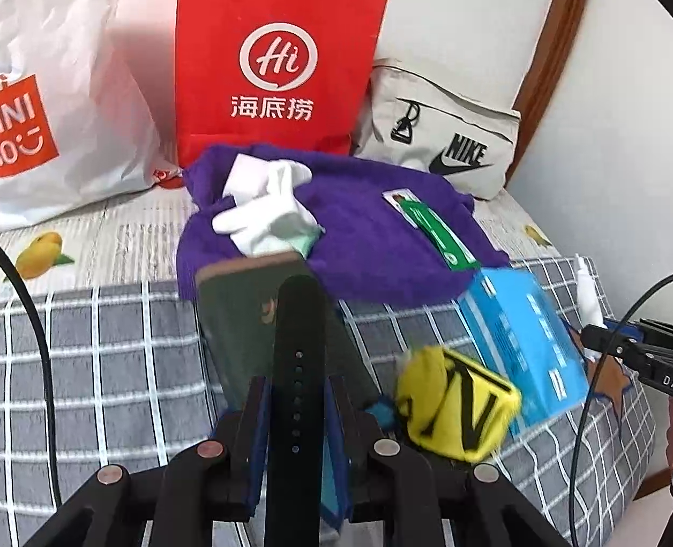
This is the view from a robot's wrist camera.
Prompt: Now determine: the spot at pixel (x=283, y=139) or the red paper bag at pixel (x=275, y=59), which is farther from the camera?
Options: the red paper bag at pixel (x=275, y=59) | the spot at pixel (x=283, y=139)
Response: the spot at pixel (x=283, y=139)

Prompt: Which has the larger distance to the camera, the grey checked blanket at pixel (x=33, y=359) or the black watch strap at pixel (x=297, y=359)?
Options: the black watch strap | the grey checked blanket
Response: the grey checked blanket

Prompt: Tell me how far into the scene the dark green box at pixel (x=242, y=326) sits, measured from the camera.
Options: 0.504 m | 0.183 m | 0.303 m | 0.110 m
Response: 0.183 m

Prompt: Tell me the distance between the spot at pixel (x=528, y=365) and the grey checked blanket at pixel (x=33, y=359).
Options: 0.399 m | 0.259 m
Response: 0.399 m

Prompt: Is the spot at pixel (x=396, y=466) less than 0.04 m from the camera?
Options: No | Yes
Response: No

